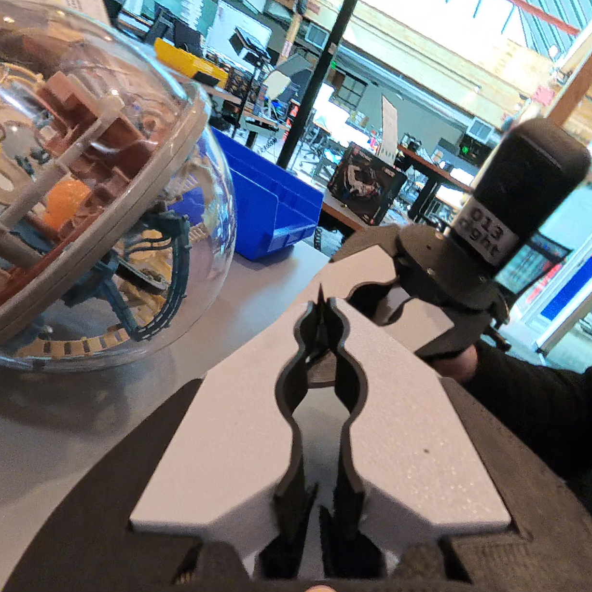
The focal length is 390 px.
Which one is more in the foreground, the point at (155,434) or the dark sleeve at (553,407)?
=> Pretty sure it's the point at (155,434).
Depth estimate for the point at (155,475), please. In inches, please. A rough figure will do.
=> 3 in or so.
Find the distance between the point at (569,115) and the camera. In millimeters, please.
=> It's about 3391 mm away.
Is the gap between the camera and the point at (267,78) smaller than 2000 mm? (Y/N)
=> N
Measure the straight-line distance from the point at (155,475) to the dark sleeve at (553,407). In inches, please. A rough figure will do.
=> I get 16 in.
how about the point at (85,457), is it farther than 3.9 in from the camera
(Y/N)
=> Y
